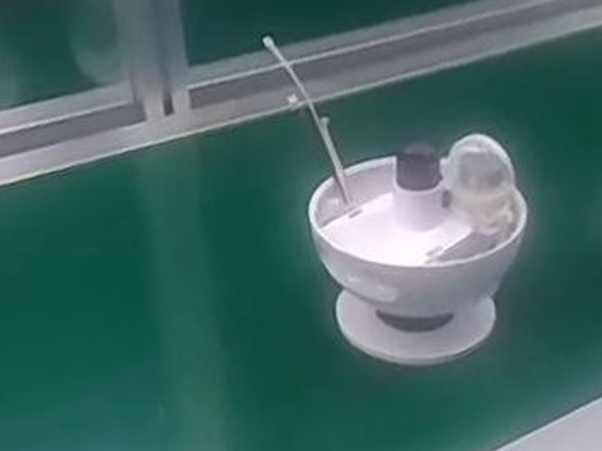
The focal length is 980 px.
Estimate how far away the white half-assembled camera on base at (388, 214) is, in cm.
56.7
